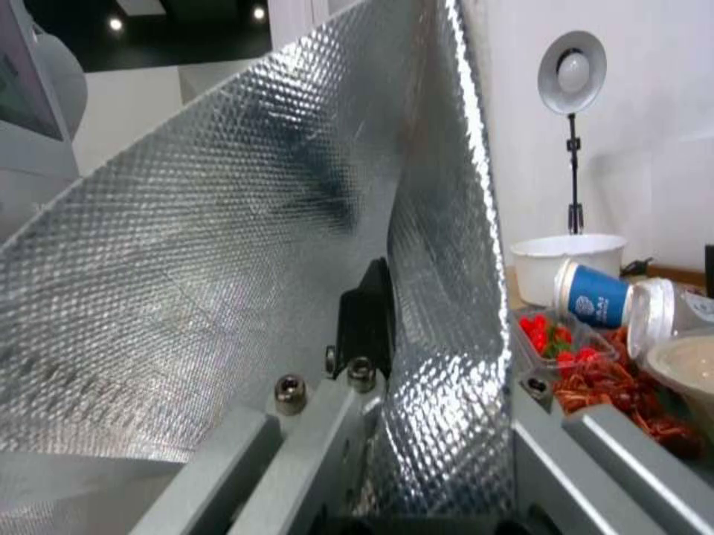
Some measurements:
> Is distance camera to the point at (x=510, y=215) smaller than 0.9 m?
nope
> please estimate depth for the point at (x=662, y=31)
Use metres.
0.80 m
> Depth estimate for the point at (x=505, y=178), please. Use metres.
1.40 m
